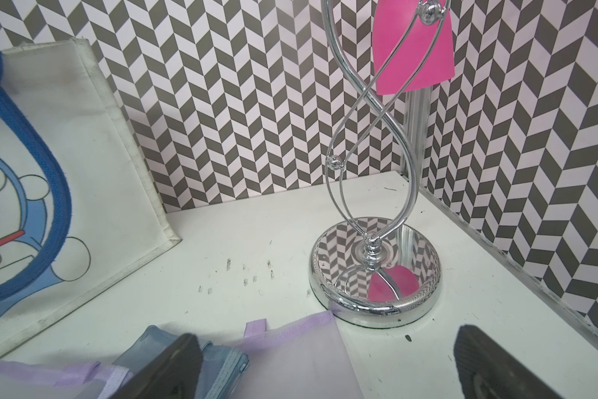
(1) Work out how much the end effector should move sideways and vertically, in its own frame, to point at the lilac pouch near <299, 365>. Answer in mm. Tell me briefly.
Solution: Shift 13 millimetres left and 117 millimetres down.
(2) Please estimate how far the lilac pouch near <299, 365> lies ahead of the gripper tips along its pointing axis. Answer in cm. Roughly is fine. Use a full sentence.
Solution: The remaining forward travel before the fingers are even with the lilac pouch near <299, 365> is 7 centimetres.
